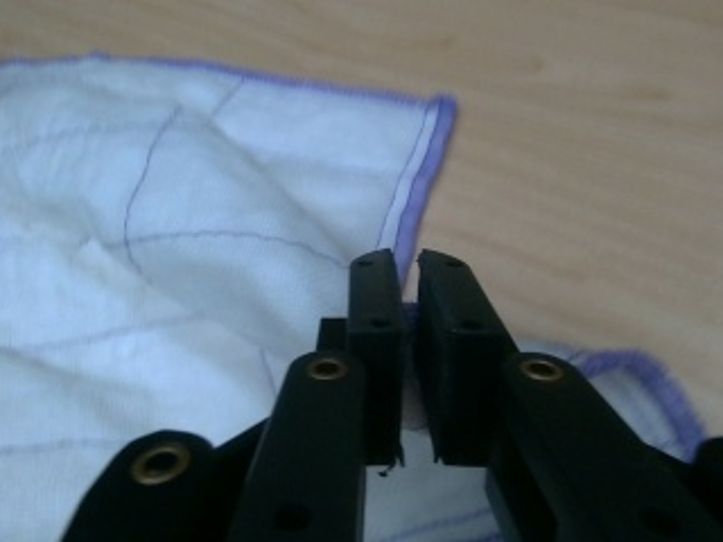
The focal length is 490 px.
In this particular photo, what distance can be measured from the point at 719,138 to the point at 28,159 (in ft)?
0.844

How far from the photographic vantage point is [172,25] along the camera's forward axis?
10.03 inches

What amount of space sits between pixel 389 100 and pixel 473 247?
80 mm

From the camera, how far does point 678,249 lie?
0.502 feet

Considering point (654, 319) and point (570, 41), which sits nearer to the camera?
point (654, 319)

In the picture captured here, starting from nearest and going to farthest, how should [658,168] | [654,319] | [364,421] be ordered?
1. [364,421]
2. [654,319]
3. [658,168]

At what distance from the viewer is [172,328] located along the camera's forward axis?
0.147 m

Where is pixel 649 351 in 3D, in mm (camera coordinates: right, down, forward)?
(80, 22, 137)

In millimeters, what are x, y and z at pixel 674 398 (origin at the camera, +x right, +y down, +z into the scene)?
(82, 34, 129)

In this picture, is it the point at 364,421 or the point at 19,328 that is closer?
the point at 364,421

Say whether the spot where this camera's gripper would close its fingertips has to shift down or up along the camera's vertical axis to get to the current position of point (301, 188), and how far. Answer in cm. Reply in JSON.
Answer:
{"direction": "up", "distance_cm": 3.7}

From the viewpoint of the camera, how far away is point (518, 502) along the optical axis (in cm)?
6.6

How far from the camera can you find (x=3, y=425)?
12.9 cm

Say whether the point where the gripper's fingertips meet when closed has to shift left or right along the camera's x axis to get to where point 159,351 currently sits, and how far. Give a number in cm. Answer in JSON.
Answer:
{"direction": "left", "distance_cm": 6.4}

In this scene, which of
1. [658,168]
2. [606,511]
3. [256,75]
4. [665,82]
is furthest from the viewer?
[256,75]

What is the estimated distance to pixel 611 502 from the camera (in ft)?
0.160

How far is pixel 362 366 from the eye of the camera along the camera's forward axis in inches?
2.84

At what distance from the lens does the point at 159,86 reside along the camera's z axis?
219 mm

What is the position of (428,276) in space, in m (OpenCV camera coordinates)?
(0.013, 0.001, 0.093)

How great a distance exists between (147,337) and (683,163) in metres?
0.185

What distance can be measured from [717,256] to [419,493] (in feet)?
0.395

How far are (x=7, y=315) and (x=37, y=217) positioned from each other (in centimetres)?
4.2

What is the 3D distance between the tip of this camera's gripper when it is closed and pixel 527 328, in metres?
0.053

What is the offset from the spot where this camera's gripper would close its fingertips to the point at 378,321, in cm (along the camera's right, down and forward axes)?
(-0.5, 0.2, -3.3)

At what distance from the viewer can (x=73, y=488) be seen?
114 mm

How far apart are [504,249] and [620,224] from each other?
0.039 meters

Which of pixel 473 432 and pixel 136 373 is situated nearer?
pixel 473 432
